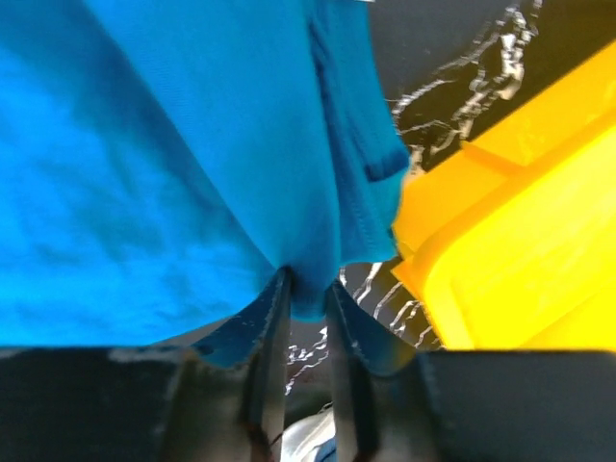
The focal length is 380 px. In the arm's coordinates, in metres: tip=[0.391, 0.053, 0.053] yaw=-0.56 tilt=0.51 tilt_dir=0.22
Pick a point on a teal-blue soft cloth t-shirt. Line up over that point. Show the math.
Teal-blue soft cloth t-shirt: at (195, 146)
Going straight down, the gripper lands at: (307, 284)
Offset right in the picture: about -0.033 m
Offset up in the picture: about 0.057 m
Picture right, in the arm's axes = (cos(yaw), sin(yaw)) = (cos(-0.56), sin(-0.56)) = (0.847, -0.531)
Picture up, in the arm's axes = (-sin(yaw), cos(yaw)) = (0.531, 0.847)
Move = offset right * picture right + offset up * picture up = -0.033 * (0.847, -0.531) + 0.057 * (0.531, 0.847) = (0.002, 0.066) m
New position = tip + move = (0.391, 0.053) + (0.002, 0.066) = (0.393, 0.119) m
Length of the move = sqrt(0.002^2 + 0.066^2) = 0.066 m
Lined up before the move (within 0.02 m)? 0.066 >= 0.02, so no
